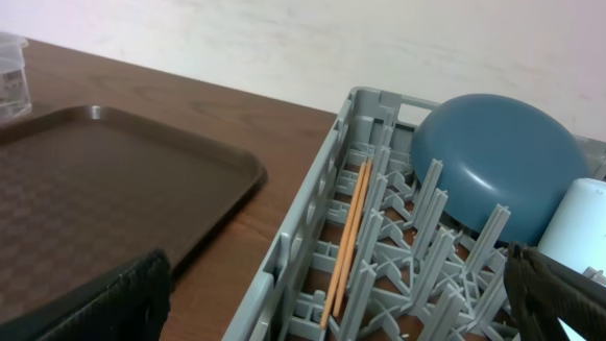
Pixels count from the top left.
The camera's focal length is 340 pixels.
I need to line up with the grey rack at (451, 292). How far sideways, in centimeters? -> 7.3 centimeters to the right
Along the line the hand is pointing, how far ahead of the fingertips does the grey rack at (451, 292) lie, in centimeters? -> 8.0 centimeters
